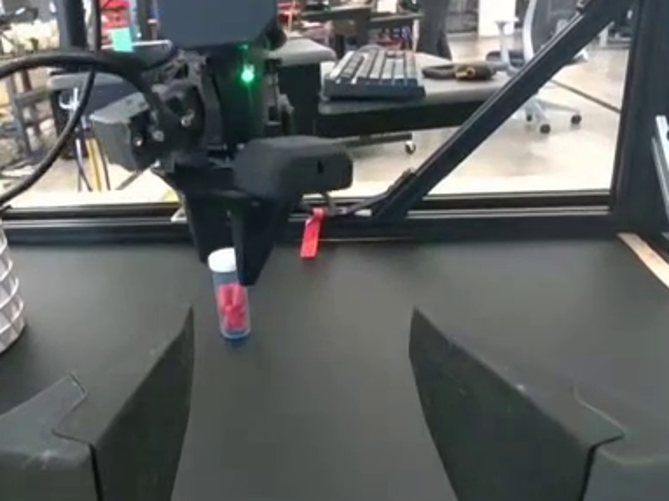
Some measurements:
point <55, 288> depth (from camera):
488 mm
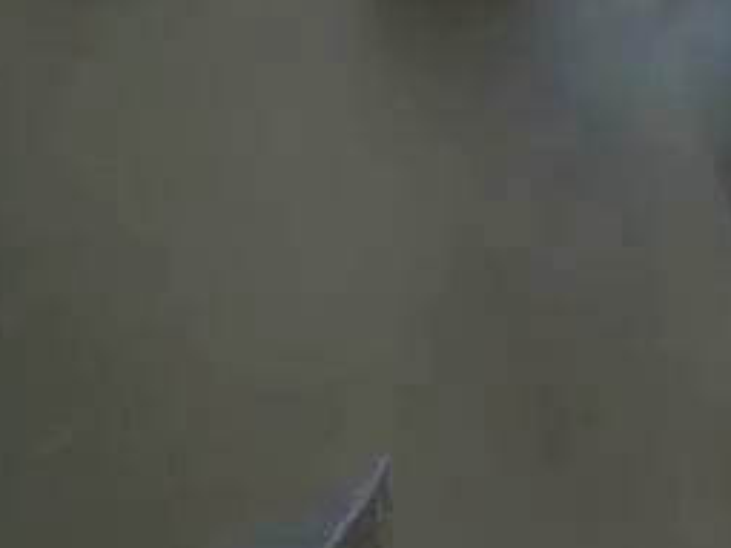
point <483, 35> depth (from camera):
419 mm
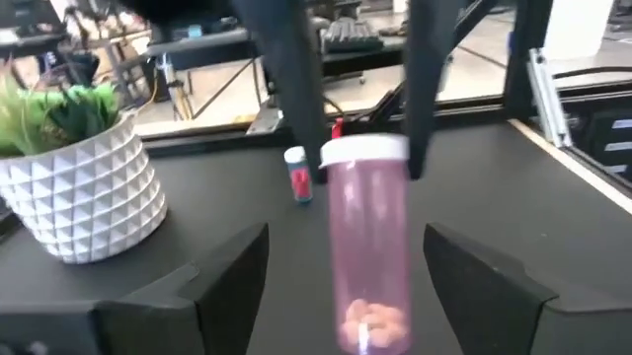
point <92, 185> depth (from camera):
302 mm
